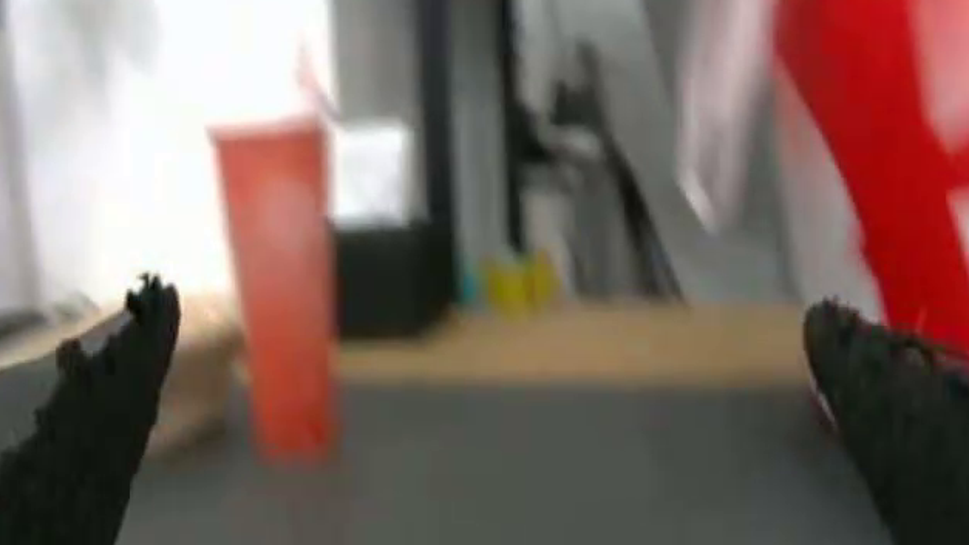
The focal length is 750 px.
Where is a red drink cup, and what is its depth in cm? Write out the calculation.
Position in the image: (269, 161)
Opposite edges: (239, 296), (333, 282)
Span in the image = √((333 - 239)² + (296 - 282)²) = 95 px
True span ≈ 6.3 cm
Depth = focal length · true span / span in the image = 750 · 6.3 / 95 = 49.7 cm
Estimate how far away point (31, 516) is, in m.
0.082
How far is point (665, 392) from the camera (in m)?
0.555
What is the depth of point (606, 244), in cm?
276.1
